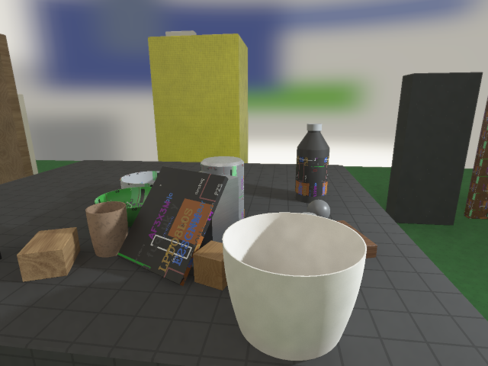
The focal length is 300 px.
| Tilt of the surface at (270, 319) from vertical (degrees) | 9 |
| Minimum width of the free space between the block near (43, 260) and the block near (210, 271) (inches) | 6 |
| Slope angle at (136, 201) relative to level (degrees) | 51 |
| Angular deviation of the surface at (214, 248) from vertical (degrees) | 90 |
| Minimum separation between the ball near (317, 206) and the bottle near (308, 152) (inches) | 3 |
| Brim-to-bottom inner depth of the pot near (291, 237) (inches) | 3 |
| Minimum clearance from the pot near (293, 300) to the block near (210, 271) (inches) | 1 |
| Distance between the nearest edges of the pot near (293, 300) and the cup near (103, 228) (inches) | 7 |
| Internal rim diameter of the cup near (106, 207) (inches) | 2 |
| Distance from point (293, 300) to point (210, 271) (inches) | 6 |
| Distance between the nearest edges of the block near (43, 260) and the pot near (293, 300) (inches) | 8 |
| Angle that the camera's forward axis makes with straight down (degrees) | 75 |
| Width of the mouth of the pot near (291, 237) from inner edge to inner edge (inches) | 5 |
